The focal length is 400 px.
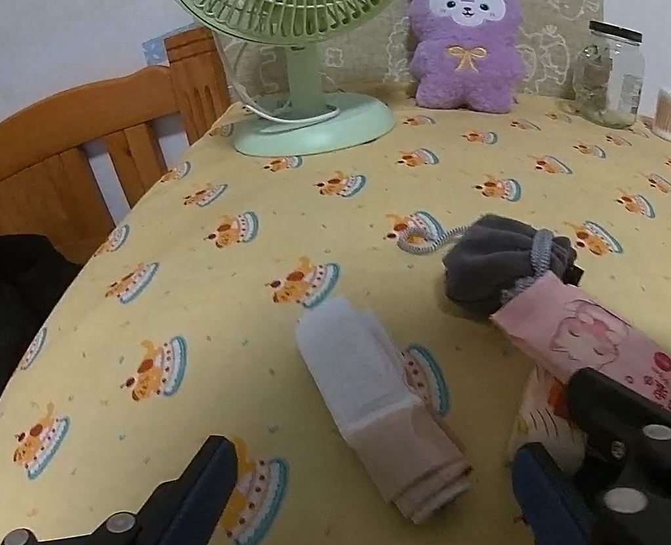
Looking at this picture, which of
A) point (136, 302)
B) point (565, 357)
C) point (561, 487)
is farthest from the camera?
point (136, 302)

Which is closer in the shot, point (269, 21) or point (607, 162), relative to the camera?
point (269, 21)

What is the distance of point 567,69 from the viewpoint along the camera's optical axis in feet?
1.559

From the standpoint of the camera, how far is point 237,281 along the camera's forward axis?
22.1cm

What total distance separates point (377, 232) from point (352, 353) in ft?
0.361

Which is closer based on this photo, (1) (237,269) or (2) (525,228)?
(2) (525,228)

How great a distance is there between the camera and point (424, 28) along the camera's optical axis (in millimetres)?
422

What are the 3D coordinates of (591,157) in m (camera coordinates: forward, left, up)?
(0.325, -0.242, 0.122)

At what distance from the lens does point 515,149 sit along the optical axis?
0.336 meters

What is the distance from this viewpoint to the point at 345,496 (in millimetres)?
121

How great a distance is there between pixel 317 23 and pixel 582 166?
256mm

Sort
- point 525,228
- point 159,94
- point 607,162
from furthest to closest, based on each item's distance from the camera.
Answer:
point 159,94 → point 607,162 → point 525,228

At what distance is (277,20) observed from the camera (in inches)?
10.40

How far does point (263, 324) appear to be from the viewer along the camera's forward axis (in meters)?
0.192

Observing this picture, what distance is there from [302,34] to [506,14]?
27.3 cm

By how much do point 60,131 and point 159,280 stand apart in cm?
57.4

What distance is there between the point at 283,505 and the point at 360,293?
11.0 cm

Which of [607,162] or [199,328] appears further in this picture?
[607,162]

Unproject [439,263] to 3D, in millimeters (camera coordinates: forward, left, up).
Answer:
(213, -55, 5)

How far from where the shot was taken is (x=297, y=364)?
0.170 m

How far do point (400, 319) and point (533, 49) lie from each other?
1.695ft

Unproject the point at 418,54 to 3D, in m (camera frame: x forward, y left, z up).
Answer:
(0.434, -0.093, 0.269)

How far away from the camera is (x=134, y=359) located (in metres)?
0.184
